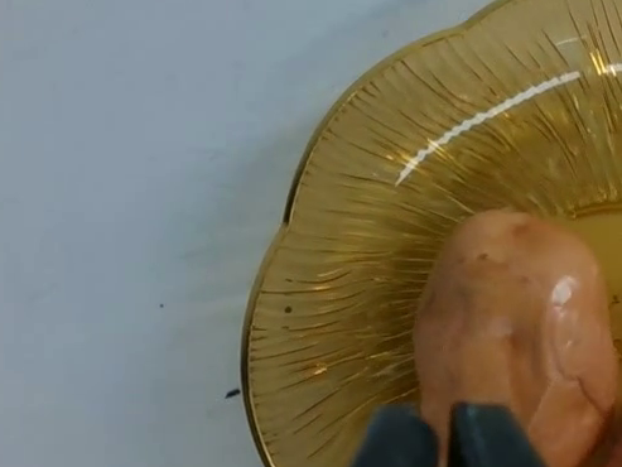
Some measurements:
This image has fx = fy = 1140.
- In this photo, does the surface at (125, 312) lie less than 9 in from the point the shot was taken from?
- no
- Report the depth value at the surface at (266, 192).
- Somewhere near 43.5 cm.
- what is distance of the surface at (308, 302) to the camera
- 39.1 cm.
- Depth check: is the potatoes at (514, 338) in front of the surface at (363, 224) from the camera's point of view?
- yes
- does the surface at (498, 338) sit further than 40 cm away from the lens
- no
